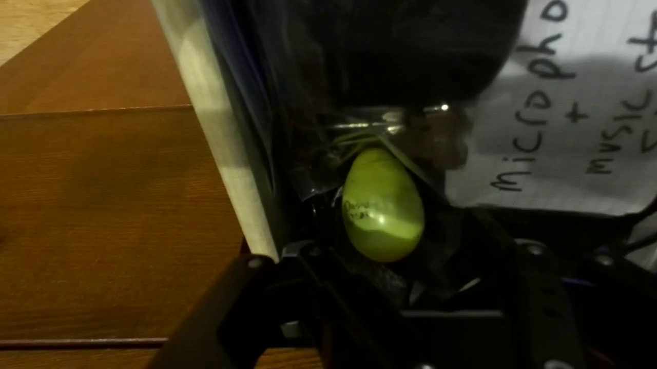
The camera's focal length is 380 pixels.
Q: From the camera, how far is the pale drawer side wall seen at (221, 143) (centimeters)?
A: 12.6
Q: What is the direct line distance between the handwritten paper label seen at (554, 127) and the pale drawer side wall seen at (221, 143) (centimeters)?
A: 11.6
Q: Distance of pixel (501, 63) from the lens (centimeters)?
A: 10.6
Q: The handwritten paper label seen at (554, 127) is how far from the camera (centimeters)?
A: 13.3
